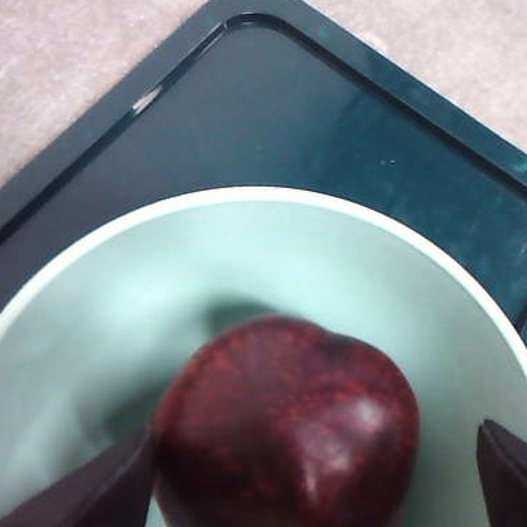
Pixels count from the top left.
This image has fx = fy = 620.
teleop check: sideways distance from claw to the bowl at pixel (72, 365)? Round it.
Left by 6 centimetres.
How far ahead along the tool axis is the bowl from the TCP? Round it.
2 centimetres.
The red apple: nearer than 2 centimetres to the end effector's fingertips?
Yes.
